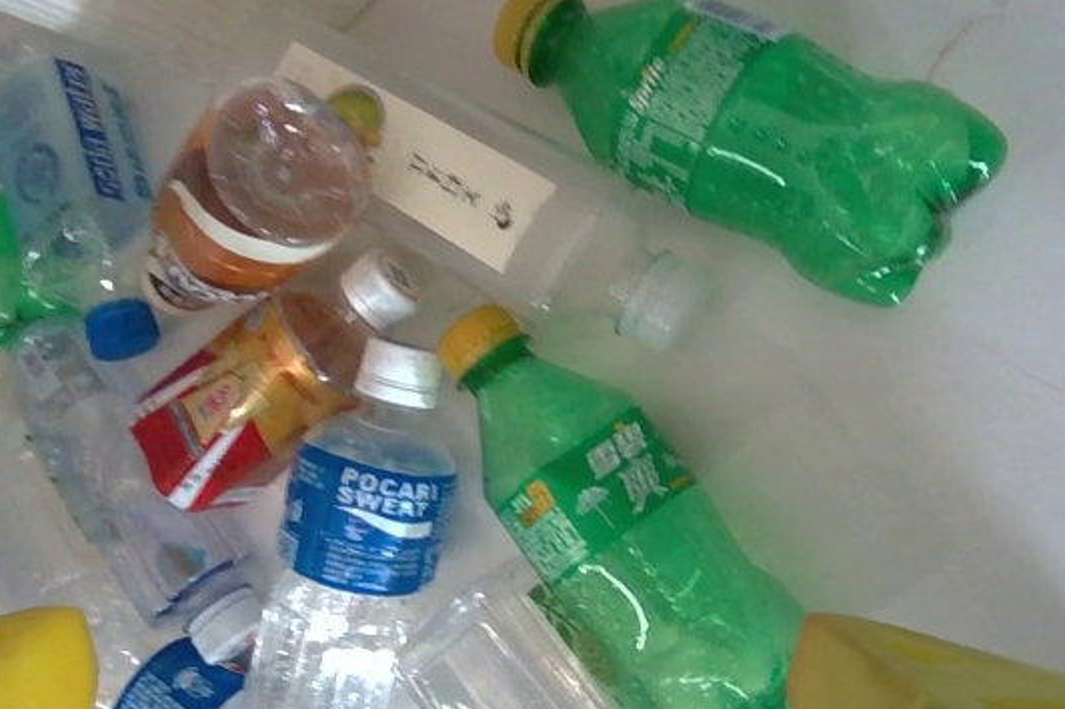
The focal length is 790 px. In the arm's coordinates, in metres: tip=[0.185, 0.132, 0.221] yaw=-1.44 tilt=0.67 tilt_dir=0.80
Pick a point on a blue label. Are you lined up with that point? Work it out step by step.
Blue label: at (363, 523)
Spot straight below the gripper: (675, 498)
Error right in the picture: about -0.103 m
Error up in the picture: about -0.014 m
Picture right, in the arm's axes = (cos(yaw), sin(yaw)) = (cos(-1.44), sin(-1.44)) = (0.130, -0.991)
Picture up, in the arm's axes = (-sin(yaw), cos(yaw)) = (0.991, 0.130)
Move = error right * picture right + error up * picture up = -0.103 * (0.130, -0.991) + (-0.014) * (0.991, 0.130) = (-0.027, 0.100) m
Target = tip + move = (0.185, 0.132) + (-0.027, 0.100) = (0.158, 0.232) m
Length of the move = sqrt((-0.027)^2 + 0.100^2) = 0.104 m
Lined up (within 0.02 m)? 0.104 >= 0.02, so no
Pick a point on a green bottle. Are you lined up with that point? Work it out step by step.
Green bottle: at (719, 109)
Spot straight below the gripper: (675, 498)
Error right in the picture: about 0.016 m
Error up in the picture: about 0.113 m
Picture right, in the arm's axes = (cos(yaw), sin(yaw)) = (cos(-1.44), sin(-1.44)) = (0.130, -0.991)
Picture up, in the arm's axes = (-sin(yaw), cos(yaw)) = (0.991, 0.130)
Move = error right * picture right + error up * picture up = 0.016 * (0.130, -0.991) + 0.113 * (0.991, 0.130) = (0.114, -0.001) m
Target = tip + move = (0.185, 0.132) + (0.114, -0.001) = (0.299, 0.131) m
Length of the move = sqrt(0.114^2 + (-0.001)^2) = 0.114 m
Lined up (within 0.02 m)? 0.114 >= 0.02, so no
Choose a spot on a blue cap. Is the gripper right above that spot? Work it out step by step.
Blue cap: at (123, 329)
Spot straight below the gripper: (675, 498)
Error right in the picture: about -0.247 m
Error up in the picture: about 0.061 m
Picture right, in the arm's axes = (cos(yaw), sin(yaw)) = (cos(-1.44), sin(-1.44)) = (0.130, -0.991)
Picture up, in the arm's axes = (-sin(yaw), cos(yaw)) = (0.991, 0.130)
Move = error right * picture right + error up * picture up = -0.247 * (0.130, -0.991) + 0.061 * (0.991, 0.130) = (0.028, 0.253) m
Target = tip + move = (0.185, 0.132) + (0.028, 0.253) = (0.213, 0.385) m
Length of the move = sqrt(0.028^2 + 0.253^2) = 0.255 m
Lined up (within 0.02 m)? 0.255 >= 0.02, so no
